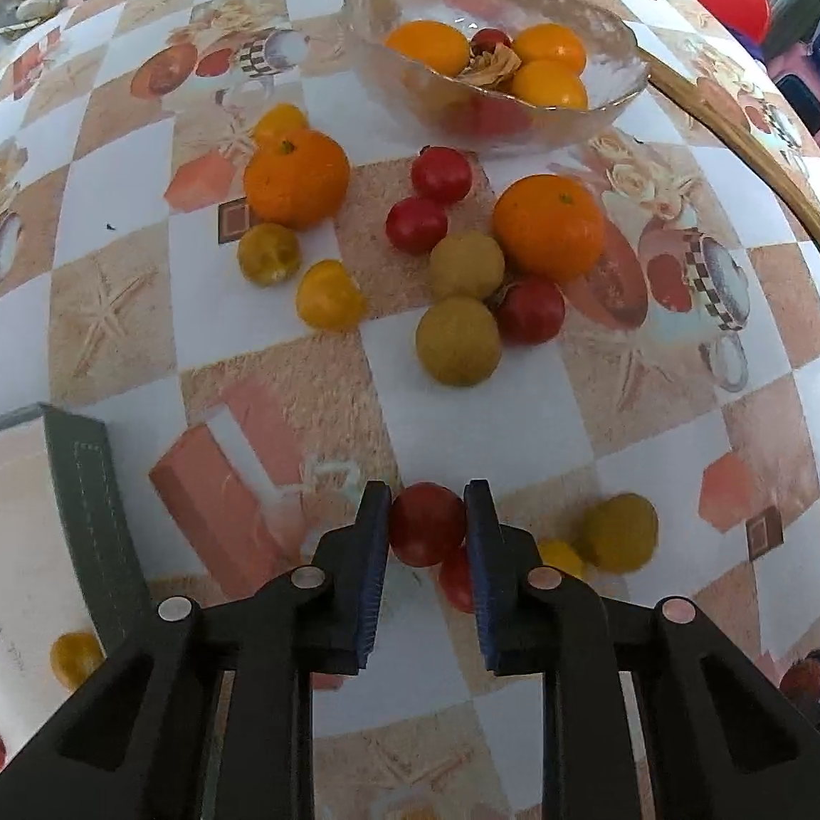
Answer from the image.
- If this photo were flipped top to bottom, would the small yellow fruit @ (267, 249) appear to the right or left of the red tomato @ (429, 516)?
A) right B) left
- B)
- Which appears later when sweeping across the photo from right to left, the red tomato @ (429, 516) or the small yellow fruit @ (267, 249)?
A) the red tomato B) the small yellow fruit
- B)
